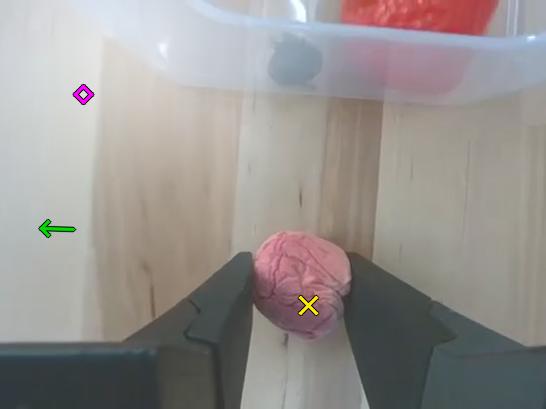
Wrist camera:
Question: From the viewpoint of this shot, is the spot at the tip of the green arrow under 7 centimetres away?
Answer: No.

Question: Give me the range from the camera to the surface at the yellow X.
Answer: Approx. 9.2 centimetres.

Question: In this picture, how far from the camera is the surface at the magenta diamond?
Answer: Approx. 11.1 centimetres.

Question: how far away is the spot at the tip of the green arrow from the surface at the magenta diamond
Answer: Approx. 4.3 centimetres.

